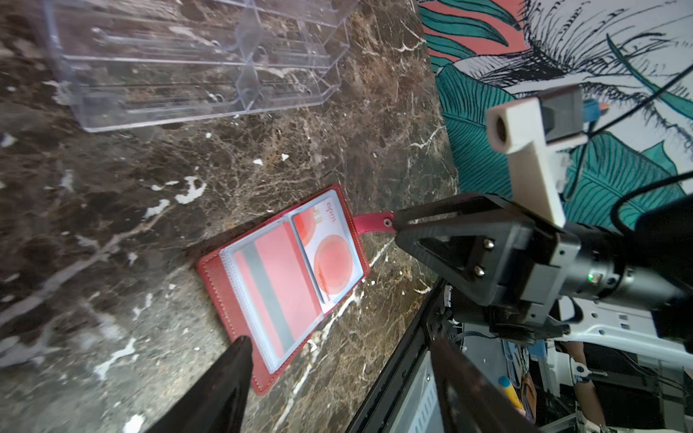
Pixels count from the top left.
Against the red-orange circle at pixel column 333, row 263, is the red card holder at pixel column 210, row 265 farther from or nearer to the camera? Reply farther or closer.

Closer

left or right: which way must the red card holder at pixel column 210, row 265 shift to be centred horizontally in the frame?

Right

Moving the red-orange circle toward the red card holder at pixel column 210, row 265: is that a move to the left or to the right in this view?

Left

